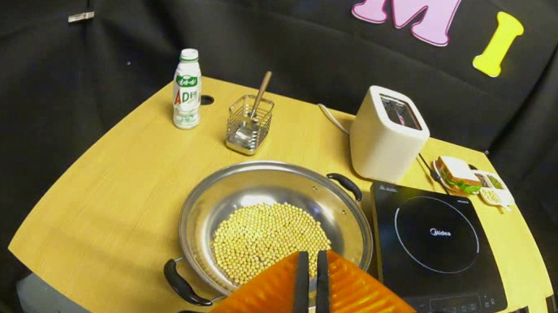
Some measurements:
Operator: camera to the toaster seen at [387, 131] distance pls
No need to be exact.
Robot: I'd say 0.49 m.
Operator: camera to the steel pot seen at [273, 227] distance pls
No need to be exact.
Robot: I'd say 0.42 m.
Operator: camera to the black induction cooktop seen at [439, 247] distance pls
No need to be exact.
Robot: I'd say 0.36 m.
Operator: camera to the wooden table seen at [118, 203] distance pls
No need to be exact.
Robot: I'd say 0.39 m.
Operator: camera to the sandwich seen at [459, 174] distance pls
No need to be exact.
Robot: I'd say 0.53 m.
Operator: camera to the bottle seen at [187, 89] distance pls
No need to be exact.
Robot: I'd say 0.52 m.
